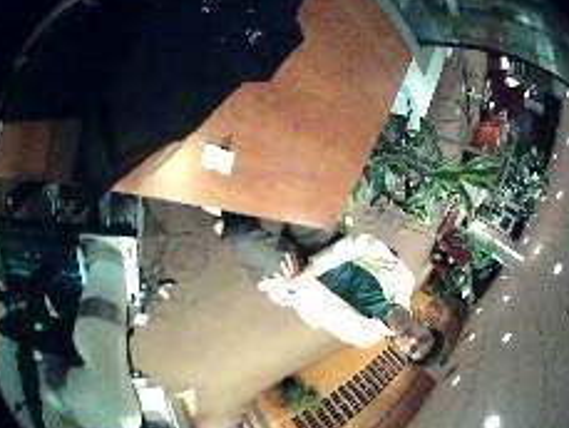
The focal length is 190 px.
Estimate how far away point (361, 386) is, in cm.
389.1
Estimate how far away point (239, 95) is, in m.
0.243
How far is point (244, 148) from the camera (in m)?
0.294
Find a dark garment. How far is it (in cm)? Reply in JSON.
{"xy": [349, 279], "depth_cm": 85.8}
